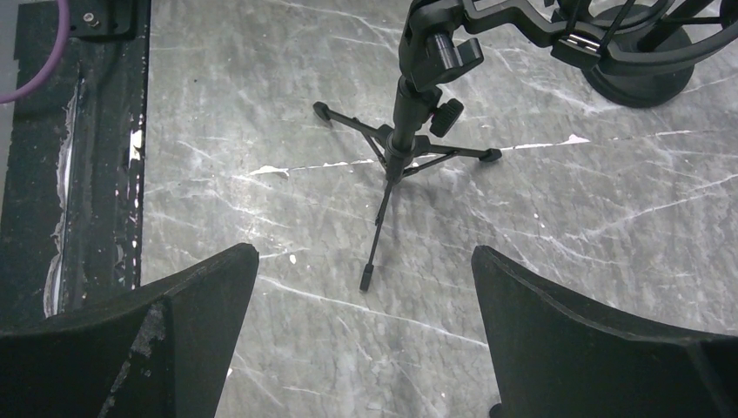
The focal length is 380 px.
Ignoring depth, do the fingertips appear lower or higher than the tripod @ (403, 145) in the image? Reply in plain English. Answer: In the image, the fingertips appear lower than the tripod @ (403, 145).
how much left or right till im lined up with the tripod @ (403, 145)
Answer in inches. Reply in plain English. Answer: About 0.9 inches to the right.
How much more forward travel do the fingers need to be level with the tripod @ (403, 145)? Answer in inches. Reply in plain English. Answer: 4.6 inches.
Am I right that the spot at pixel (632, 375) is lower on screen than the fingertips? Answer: Yes.
